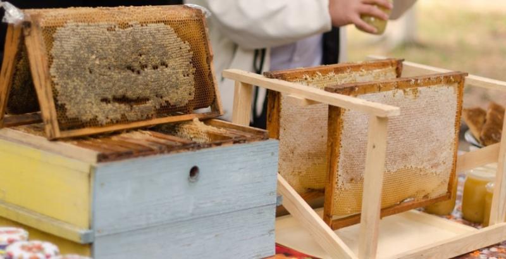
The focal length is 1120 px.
camera-nearest of the honeycomb frame @ (x=389, y=177) and the spot at pixel (x=53, y=137) = The spot at pixel (x=53, y=137)
depth reading for the capped honeycomb @ (x=126, y=63) = 2.5 m
the wooden hive frame @ (x=305, y=102) depth from viewpoint = 2.6 m
estimated depth of the glass jar of honey @ (x=475, y=194) = 3.1 m
lens-to-wooden slat @ (x=312, y=93) distance = 2.6 m
